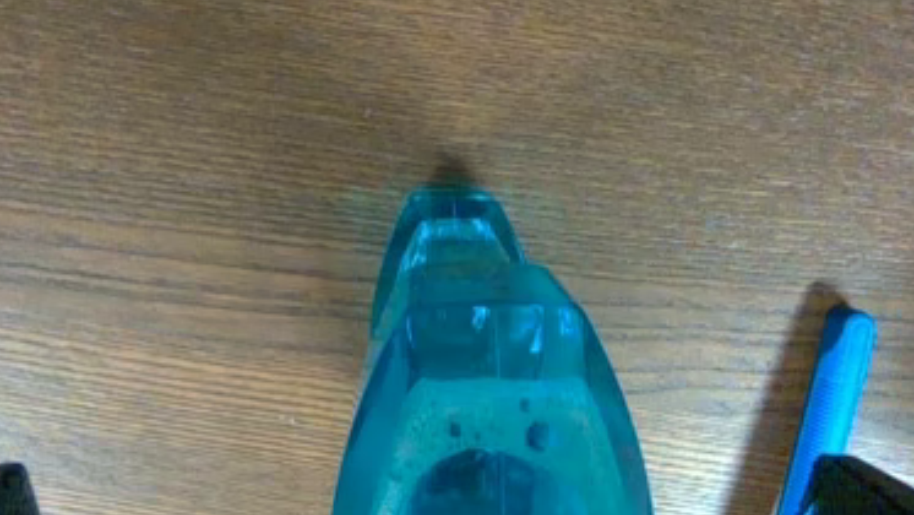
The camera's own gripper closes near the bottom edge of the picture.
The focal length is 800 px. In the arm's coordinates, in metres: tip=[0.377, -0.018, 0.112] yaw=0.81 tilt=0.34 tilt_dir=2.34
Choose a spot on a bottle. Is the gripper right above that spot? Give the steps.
Bottle: at (493, 513)
Going straight down, the gripper lands at: (426, 503)
Error right in the image ≈ 0.007 m
Error up in the image ≈ 0.006 m
Image right, in the arm's axes = (cos(yaw), sin(yaw)) = (cos(0.81), sin(0.81)) = (0.689, 0.724)
Image up, in the arm's axes = (-sin(yaw), cos(yaw)) = (-0.724, 0.689)
Move = error right × image right + error up × image up = 0.007 × (0.689, 0.724) + 0.006 × (-0.724, 0.689) = (0.000, 0.009) m
Goal = tip + move = (0.377, -0.018) + (0.000, 0.009) = (0.377, -0.009) m
Length of the move = √(0.000² + 0.009²) = 0.009 m
Lined up (within 0.02 m)? 0.009 < 0.02, so yes
